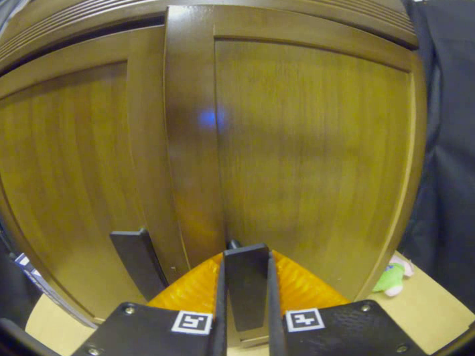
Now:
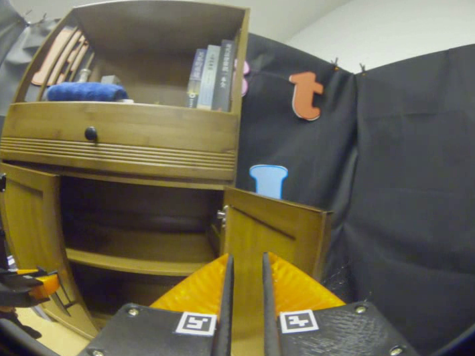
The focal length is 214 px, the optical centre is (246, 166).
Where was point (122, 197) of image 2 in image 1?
hidden
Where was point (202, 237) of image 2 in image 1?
hidden
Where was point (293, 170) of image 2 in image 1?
hidden
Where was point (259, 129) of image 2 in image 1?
hidden
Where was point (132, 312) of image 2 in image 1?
on the gripper
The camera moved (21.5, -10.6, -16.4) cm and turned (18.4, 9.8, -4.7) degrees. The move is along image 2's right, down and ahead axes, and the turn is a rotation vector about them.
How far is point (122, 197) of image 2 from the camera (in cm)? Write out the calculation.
Match in image 1: hidden, so can't triangulate
Estimated depth ≈ 64.9 cm
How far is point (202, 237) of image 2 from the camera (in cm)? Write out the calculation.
Match in image 1: hidden, so can't triangulate
Estimated depth ≈ 65.1 cm
